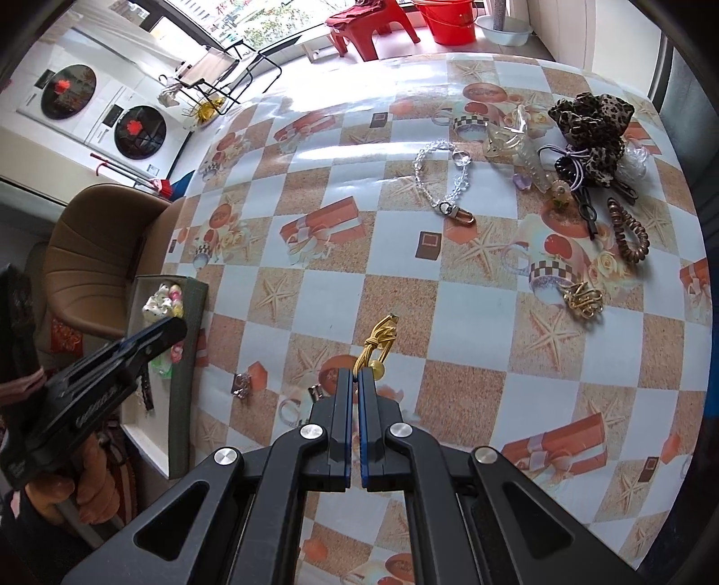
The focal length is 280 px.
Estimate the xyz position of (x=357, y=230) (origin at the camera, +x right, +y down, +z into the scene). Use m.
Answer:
(0.005, -0.074, 0.259)

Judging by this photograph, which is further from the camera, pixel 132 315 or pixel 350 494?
pixel 132 315

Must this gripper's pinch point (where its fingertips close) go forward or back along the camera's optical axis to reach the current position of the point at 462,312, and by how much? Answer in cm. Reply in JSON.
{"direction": "forward", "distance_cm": 7.7}

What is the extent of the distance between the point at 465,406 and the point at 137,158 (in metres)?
2.533

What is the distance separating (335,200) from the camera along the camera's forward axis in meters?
0.277

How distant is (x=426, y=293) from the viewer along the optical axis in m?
0.221

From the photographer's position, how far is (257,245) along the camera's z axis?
31.2 centimetres

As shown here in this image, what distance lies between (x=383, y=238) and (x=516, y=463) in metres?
0.226

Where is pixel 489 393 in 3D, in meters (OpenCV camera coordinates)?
(0.105, 0.066, 0.186)

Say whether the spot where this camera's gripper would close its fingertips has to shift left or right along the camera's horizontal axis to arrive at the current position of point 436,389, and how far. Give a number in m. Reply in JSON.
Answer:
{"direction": "right", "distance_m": 0.065}

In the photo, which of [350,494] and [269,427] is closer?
[350,494]

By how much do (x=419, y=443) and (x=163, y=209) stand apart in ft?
3.277

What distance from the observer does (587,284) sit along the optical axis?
6.44 inches

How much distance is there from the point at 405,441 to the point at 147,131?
2.801 metres

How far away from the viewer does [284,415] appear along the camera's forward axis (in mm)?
253

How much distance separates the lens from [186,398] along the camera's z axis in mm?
310

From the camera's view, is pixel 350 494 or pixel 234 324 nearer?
pixel 350 494

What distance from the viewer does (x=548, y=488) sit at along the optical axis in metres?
0.144

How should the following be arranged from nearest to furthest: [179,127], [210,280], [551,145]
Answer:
[551,145], [210,280], [179,127]

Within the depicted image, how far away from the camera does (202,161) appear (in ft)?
1.422

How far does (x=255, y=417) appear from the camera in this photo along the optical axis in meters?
0.267

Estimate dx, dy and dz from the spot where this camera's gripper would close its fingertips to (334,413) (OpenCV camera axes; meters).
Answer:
(-0.007, 0.001, -0.038)

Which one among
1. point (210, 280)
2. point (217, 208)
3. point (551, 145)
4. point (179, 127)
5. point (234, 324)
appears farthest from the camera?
point (179, 127)

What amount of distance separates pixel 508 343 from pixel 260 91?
7.196ft

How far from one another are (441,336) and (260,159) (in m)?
0.343

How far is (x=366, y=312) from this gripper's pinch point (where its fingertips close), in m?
0.115

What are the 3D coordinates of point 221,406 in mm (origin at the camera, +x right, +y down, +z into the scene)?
(-156, 119, 290)
